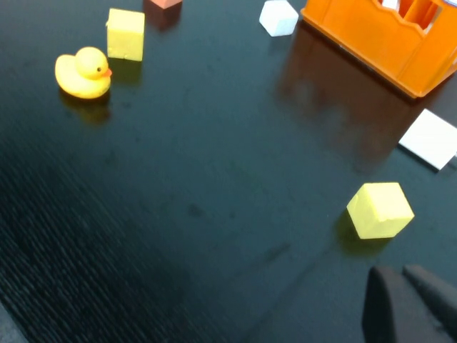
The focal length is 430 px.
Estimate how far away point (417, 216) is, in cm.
41.6
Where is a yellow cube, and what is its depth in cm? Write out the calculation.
Pixel: (380, 209)
Edges: (352, 222), (406, 197)
Size in pixels = √((406 − 352)² + (222 − 197)²) = 60 px
Physical size ≈ 5.0 cm
Distance from the camera = focal length × physical size ÷ size in pixels = 430 × 5.0 ÷ 60 = 35.8 cm
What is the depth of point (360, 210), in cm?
38.2
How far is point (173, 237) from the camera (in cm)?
34.2
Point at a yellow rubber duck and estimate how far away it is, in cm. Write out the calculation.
Pixel: (83, 71)
Edges: (58, 84), (108, 66)
Size in pixels = √((108 − 58)² + (84 − 66)²) = 53 px
Physical size ≈ 4.8 cm
Distance from the camera = focal length × physical size ÷ size in pixels = 430 × 4.8 ÷ 53 = 38.9 cm
